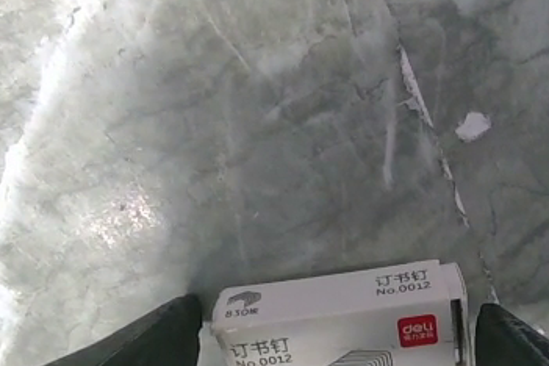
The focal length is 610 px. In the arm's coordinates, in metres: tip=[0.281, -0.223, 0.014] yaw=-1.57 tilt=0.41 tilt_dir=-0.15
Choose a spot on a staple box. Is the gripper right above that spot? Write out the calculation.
Staple box: at (340, 335)
Where the gripper would land: (336, 312)
Error right in the picture: about 0.000 m
Error up in the picture: about 0.003 m
Picture right, in the arm's axes = (cos(yaw), sin(yaw)) = (cos(-1.57), sin(-1.57)) = (0.001, -1.000)
Picture up, in the arm's axes = (-sin(yaw), cos(yaw)) = (1.000, 0.001)
Move = error right * picture right + error up * picture up = 0.000 * (0.001, -1.000) + 0.003 * (1.000, 0.001) = (0.003, 0.000) m
Target = tip + move = (0.281, -0.223) + (0.003, 0.000) = (0.284, -0.223) m
Distance to move = sqrt(0.003^2 + 0.000^2) = 0.003 m
Lined up (within 0.02 m)? 0.003 < 0.02, so yes
